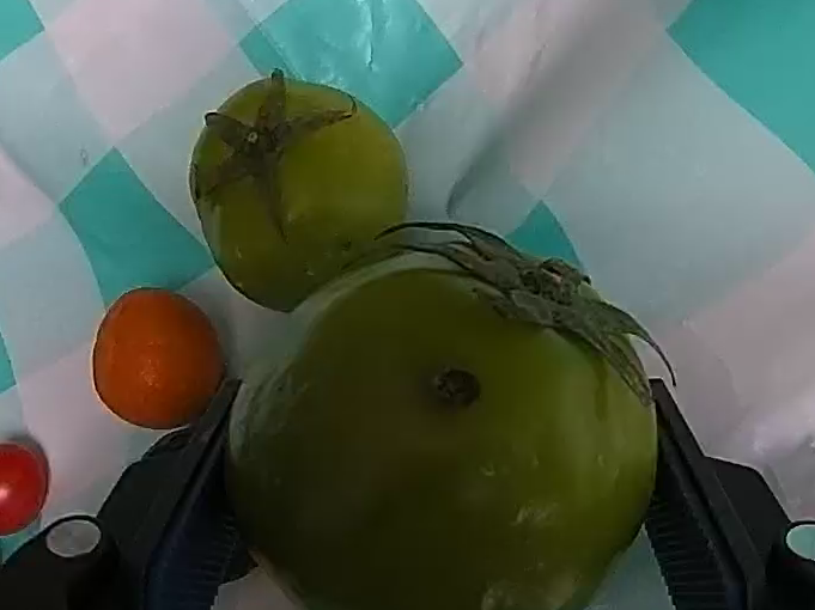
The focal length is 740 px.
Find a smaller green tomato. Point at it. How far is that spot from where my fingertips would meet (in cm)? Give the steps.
Where the fingertips would meet: at (447, 415), depth ≈ 12.9 cm
Smaller green tomato: at (302, 183), depth ≈ 17.8 cm
Ahead = object depth - fingertip depth = 17.8 - 12.9 = 4.9 cm
Right of the fingertips ≈ -3.5 cm
Down from the fingertips ≈ -4.4 cm
Total distance = √(ahead² + right² + down²) = √(4.9² + (-3.5)² + (-4.4)²) = 7.5 cm
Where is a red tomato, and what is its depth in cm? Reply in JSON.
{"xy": [2, 487], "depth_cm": 22.3}
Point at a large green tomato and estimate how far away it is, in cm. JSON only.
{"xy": [443, 471], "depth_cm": 7.7}
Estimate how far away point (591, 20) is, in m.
0.182
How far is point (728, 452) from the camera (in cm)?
12.1
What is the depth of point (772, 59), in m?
0.136
